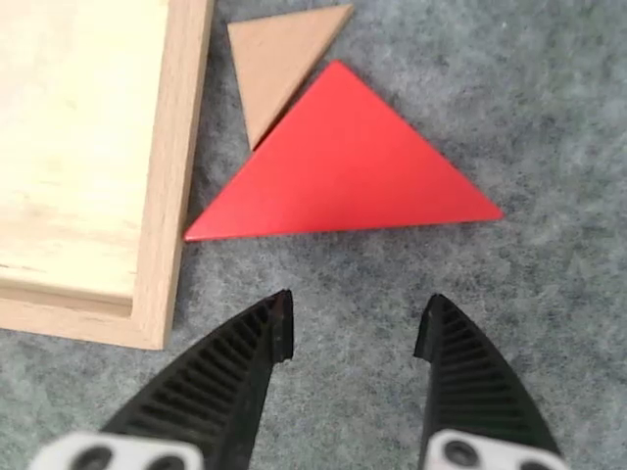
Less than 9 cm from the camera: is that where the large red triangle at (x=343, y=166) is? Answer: no
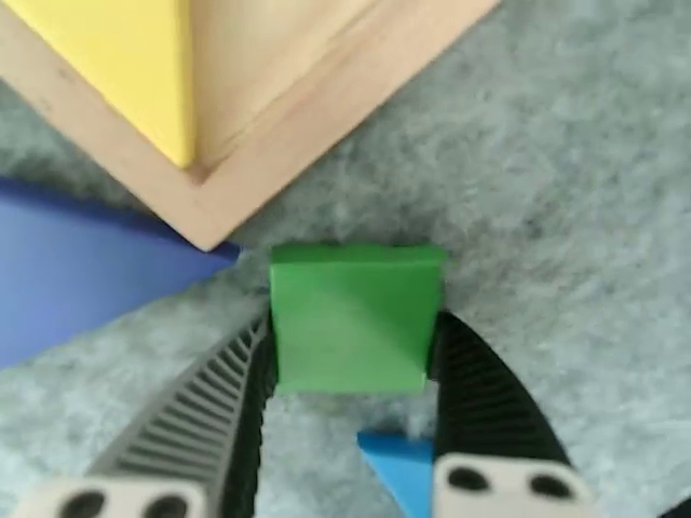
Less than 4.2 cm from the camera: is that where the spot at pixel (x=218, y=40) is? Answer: no
